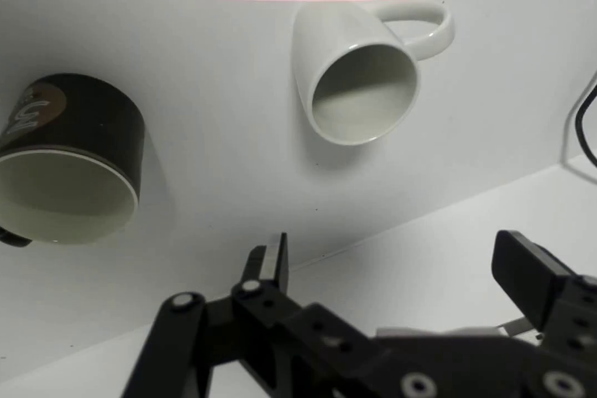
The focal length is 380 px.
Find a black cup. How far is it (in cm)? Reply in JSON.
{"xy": [93, 121], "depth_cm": 24.9}
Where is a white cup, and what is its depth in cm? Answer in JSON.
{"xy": [325, 55], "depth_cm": 20.9}
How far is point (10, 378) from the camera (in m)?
0.58
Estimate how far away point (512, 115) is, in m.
0.41
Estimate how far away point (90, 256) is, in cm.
42.3
